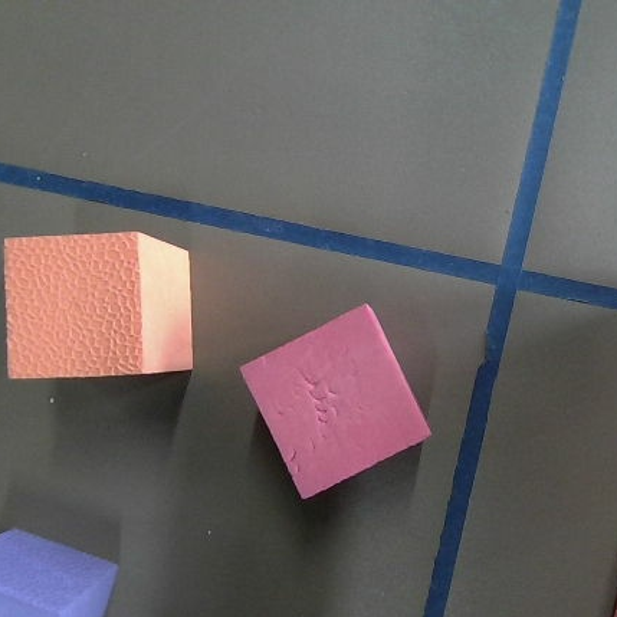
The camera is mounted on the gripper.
How wide must the gripper open to fit around the dark pink cube at [335, 401] (inches)?
Answer:
Approx. 2.4 inches
